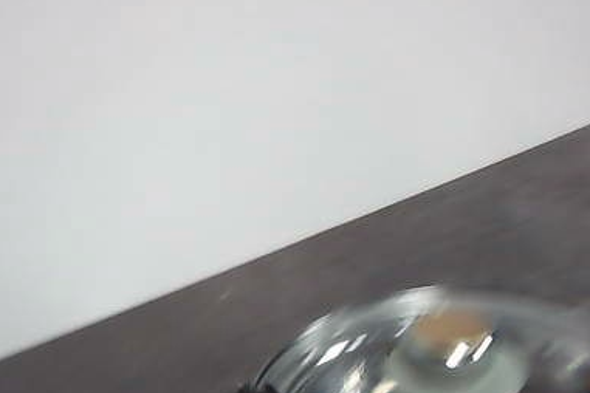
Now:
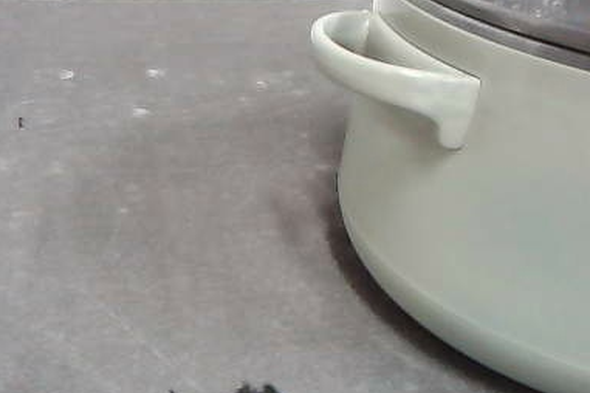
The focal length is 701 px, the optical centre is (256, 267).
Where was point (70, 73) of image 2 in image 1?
out of view
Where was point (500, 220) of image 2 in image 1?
out of view
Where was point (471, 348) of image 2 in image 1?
out of view
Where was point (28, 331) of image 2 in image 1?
out of view
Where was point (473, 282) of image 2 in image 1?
out of view
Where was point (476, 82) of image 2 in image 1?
out of view
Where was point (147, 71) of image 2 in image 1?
out of view
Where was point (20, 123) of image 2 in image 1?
out of view
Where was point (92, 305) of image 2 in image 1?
out of view
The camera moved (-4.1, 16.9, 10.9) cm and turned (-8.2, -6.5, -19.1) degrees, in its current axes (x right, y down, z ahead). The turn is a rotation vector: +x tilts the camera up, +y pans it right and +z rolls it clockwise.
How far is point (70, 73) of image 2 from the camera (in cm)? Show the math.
In image 1: out of view, so can't triangulate
Depth by eye ≈ 51.7 cm
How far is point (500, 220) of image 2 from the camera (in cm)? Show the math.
In image 1: out of view, so can't triangulate
Depth by eye ≈ 23.3 cm
